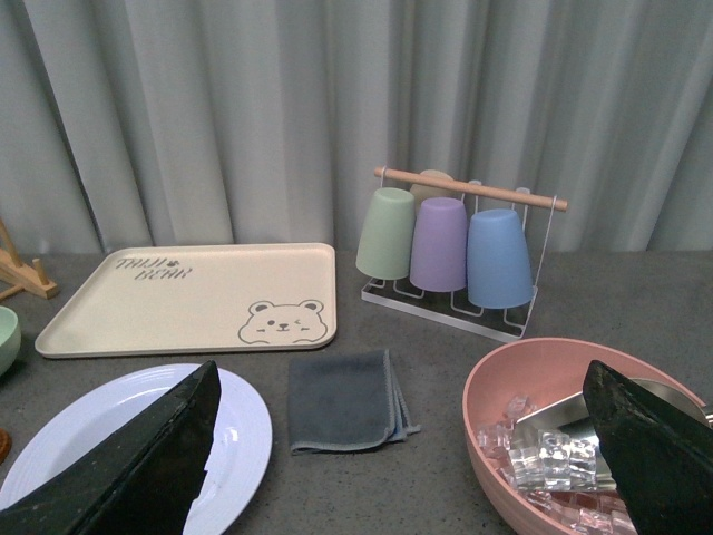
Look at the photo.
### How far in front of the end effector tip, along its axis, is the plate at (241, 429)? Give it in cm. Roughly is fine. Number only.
21

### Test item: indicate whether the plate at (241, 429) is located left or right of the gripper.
left

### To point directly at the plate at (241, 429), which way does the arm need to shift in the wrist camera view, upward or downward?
down

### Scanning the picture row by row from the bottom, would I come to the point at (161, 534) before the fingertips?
yes

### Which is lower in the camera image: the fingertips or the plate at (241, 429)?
the plate at (241, 429)

